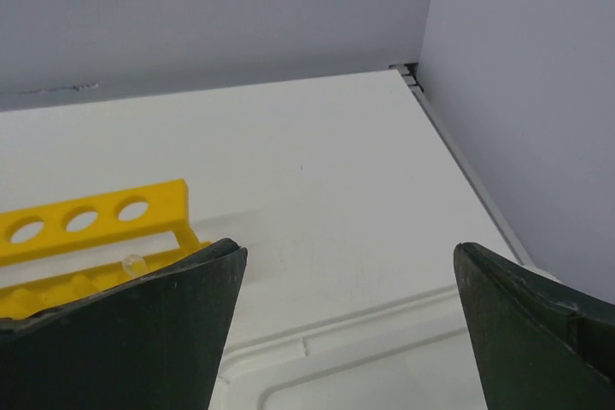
lateral move to align with the yellow rack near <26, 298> (cm; use signs: + is left): +25.1
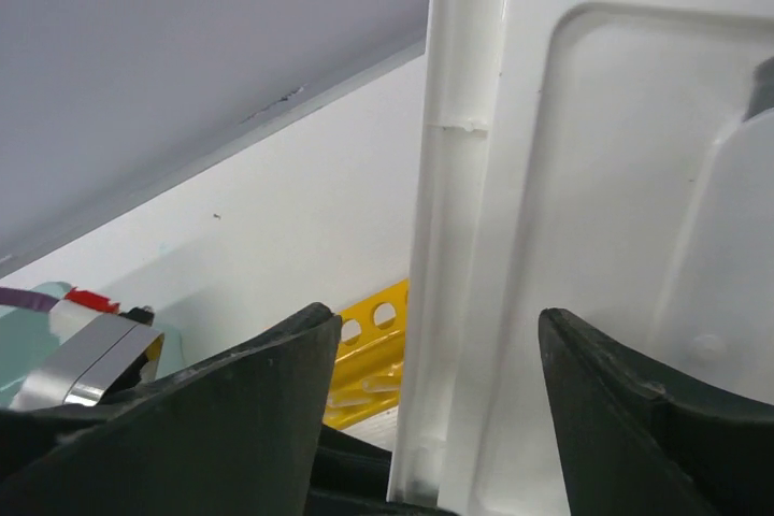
lateral move to align with the translucent white lid near <661, 188> (cm; count left as positive): -6.5
